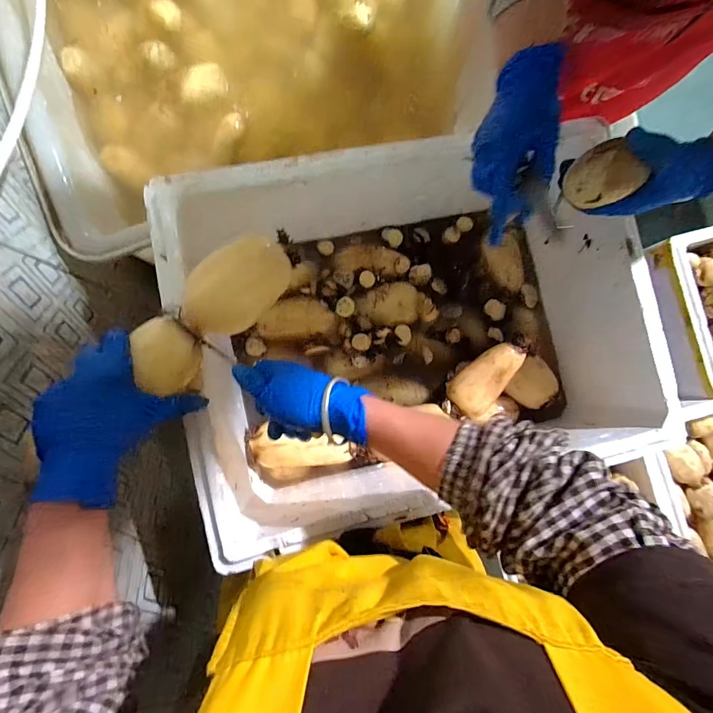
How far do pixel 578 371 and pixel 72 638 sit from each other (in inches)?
26.66

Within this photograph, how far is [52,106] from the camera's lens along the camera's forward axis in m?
0.60

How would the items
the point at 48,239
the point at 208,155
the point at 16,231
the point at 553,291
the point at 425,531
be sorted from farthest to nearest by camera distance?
the point at 208,155 > the point at 553,291 > the point at 48,239 > the point at 16,231 > the point at 425,531

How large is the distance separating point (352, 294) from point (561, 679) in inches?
21.29

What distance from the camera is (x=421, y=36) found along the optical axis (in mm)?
815

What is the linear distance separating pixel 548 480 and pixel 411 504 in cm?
20.9

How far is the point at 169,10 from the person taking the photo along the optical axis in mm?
743

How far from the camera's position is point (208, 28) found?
0.76m

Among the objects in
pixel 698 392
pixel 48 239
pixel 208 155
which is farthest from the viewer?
pixel 698 392

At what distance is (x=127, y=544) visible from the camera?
485 millimetres

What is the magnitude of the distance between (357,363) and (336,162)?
298mm

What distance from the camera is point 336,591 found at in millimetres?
222

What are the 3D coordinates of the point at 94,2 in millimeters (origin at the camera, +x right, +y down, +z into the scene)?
(-496, -670, 715)

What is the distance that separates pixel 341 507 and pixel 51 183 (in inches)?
24.32

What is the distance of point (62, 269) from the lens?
55.1 centimetres

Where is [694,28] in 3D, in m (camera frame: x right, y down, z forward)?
(0.461, -0.447, 0.516)

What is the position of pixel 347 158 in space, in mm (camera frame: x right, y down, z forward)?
(-11, -237, 454)

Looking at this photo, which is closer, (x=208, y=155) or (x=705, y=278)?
(x=208, y=155)

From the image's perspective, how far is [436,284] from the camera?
0.65 metres

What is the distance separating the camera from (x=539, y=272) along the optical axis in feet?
2.14

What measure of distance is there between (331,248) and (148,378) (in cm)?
37.9

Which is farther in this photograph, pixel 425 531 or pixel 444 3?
pixel 444 3

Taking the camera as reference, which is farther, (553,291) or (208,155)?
(208,155)
